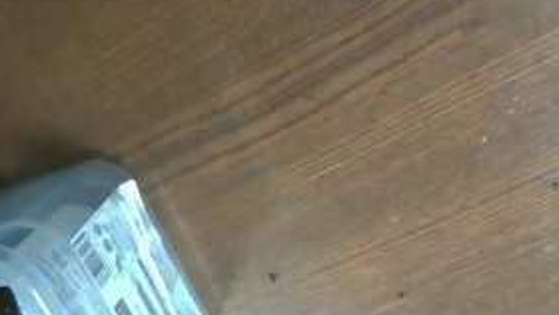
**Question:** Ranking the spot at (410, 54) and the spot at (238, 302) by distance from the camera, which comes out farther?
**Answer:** the spot at (238, 302)

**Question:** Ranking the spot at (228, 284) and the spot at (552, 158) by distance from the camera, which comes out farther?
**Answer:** the spot at (228, 284)

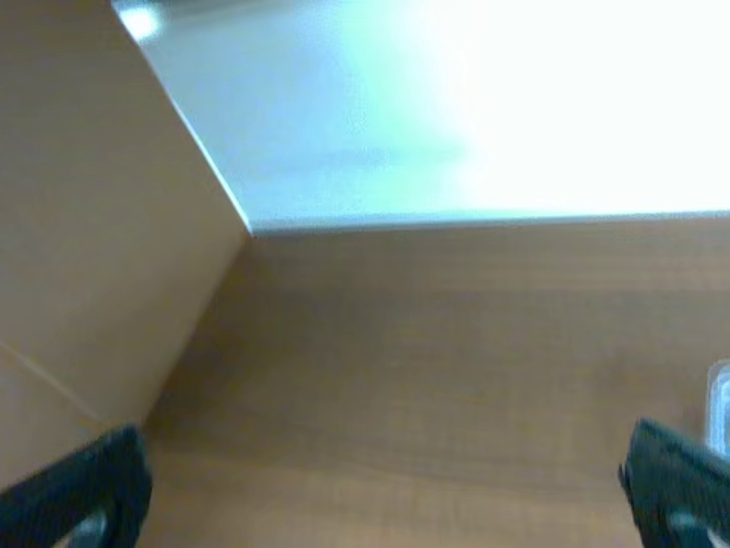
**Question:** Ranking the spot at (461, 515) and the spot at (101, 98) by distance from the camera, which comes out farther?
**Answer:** the spot at (101, 98)

